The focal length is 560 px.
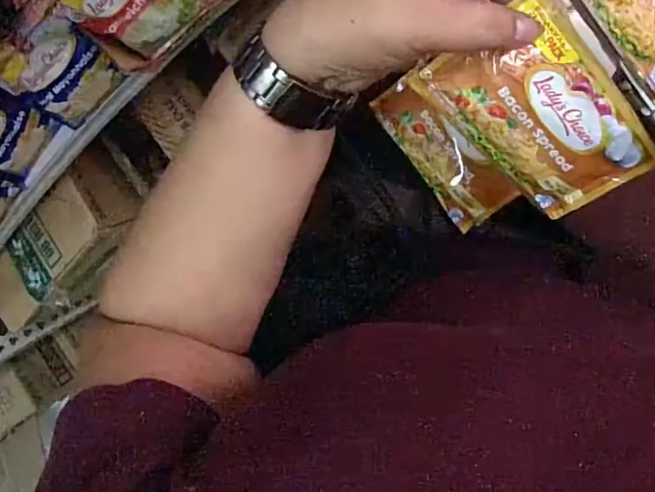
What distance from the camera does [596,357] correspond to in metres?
0.346

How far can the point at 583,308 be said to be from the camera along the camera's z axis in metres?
0.350

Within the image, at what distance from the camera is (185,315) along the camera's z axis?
28.3 centimetres

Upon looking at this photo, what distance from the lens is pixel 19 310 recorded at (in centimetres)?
68.0

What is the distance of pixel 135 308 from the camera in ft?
1.001

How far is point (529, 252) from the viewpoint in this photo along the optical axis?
35.6 centimetres

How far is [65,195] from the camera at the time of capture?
0.641 meters

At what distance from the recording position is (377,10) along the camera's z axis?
0.662 feet

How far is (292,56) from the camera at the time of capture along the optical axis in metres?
0.227
